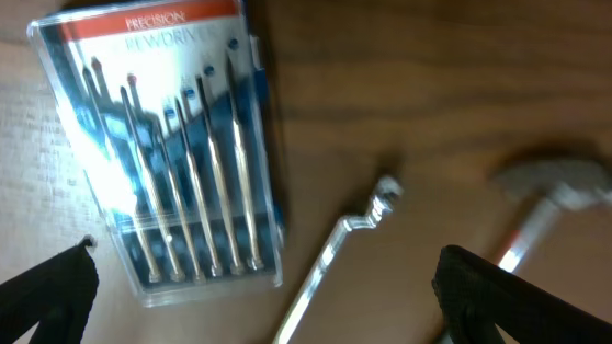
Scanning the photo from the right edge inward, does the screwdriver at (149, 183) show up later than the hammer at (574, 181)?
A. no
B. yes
B

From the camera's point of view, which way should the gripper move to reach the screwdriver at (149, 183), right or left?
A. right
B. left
B

